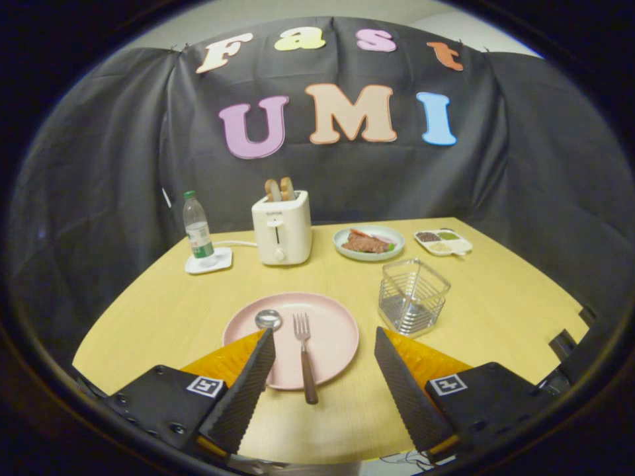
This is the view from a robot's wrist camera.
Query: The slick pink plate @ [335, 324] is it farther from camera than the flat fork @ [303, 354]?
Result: Yes
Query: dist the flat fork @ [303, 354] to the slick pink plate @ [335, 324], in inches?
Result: 3.3
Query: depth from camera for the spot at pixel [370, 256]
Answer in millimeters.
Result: 510
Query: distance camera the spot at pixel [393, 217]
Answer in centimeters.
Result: 87.2
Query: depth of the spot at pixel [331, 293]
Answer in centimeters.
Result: 41.6
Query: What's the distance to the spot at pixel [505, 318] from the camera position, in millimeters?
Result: 258
